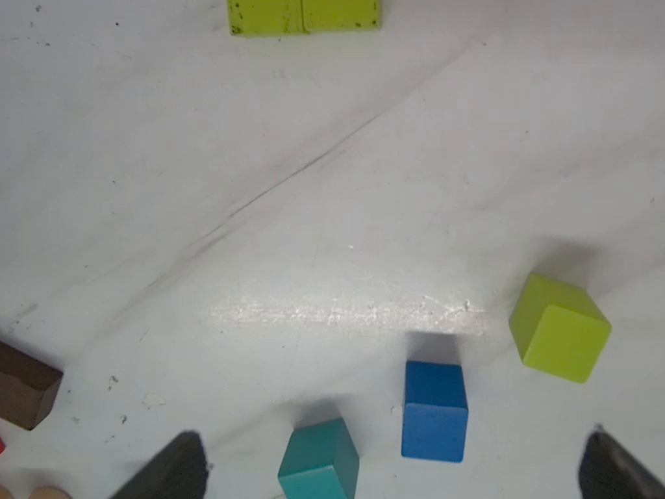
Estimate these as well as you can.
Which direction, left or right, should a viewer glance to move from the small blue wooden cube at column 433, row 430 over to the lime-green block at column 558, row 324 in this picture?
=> right
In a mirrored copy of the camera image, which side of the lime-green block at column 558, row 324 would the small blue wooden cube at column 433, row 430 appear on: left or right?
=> right
